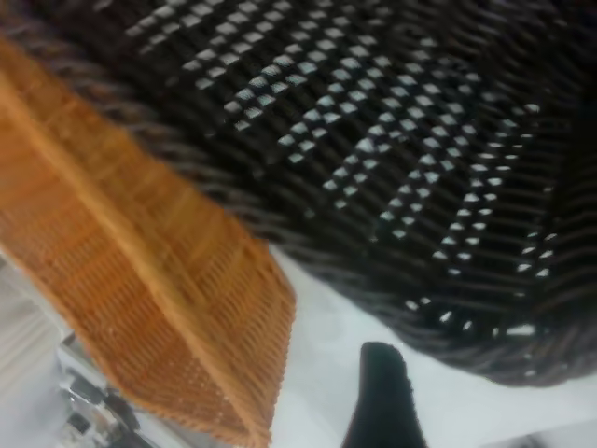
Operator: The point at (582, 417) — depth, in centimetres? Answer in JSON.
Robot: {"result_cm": 29.1}
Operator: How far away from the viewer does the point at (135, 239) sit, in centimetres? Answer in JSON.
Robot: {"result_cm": 25.5}
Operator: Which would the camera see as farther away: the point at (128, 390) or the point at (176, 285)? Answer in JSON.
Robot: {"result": "point at (128, 390)"}
